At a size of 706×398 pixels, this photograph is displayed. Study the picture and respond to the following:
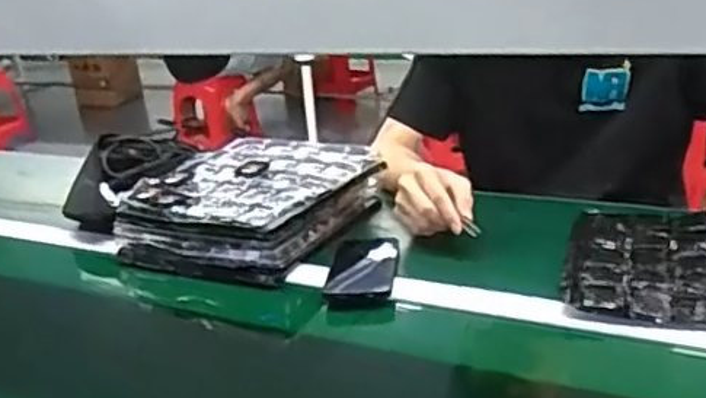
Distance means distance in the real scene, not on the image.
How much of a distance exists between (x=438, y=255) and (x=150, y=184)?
40.5 cm

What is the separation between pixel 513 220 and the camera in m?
1.12

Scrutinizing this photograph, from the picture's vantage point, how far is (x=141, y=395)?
2.12 m

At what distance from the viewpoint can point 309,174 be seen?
112.3 cm

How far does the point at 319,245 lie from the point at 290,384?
116.7 centimetres

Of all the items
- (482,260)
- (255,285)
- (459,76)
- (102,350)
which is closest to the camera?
(255,285)

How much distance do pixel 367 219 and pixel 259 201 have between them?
0.20 meters

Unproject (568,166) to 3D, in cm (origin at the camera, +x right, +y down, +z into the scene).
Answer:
(33.8, -4.9, 131.0)

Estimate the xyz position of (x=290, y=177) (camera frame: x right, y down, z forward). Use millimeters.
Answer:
(-85, -29, 1116)

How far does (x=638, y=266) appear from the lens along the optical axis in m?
0.93

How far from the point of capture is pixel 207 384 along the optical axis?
7.074ft

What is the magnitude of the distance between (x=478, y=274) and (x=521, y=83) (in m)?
0.34

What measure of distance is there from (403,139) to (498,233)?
0.890 ft

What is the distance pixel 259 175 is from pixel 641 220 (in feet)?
1.64

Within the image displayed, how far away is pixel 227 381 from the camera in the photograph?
7.099 ft

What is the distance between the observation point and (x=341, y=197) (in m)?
1.11

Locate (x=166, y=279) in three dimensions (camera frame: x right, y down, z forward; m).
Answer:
(-0.242, 0.104, 1.060)

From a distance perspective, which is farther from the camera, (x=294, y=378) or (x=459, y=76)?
(x=294, y=378)

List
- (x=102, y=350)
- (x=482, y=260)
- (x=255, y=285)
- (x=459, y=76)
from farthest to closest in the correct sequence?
(x=102, y=350), (x=459, y=76), (x=482, y=260), (x=255, y=285)

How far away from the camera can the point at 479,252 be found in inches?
44.16

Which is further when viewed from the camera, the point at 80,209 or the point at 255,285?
the point at 80,209

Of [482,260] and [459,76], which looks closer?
[482,260]

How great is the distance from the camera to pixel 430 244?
3.700ft
